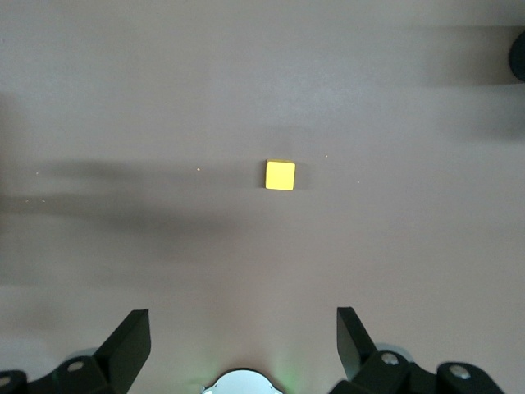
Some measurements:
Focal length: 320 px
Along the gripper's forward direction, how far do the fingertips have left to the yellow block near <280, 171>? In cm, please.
41.7
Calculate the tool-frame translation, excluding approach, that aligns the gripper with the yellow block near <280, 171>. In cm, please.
right: 4.3, up: 5.9
